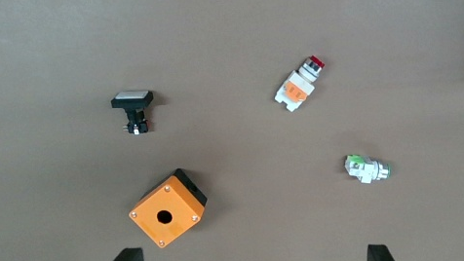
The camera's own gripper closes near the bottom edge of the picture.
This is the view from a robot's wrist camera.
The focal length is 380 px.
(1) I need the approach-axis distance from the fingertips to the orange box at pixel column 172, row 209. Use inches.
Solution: The orange box at pixel column 172, row 209 is 14.0 in ahead.
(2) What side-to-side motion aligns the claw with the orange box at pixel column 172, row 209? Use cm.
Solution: About 14.5 cm to the left, I think.
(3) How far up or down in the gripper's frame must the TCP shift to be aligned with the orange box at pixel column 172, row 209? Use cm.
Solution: It's 10.7 cm down.
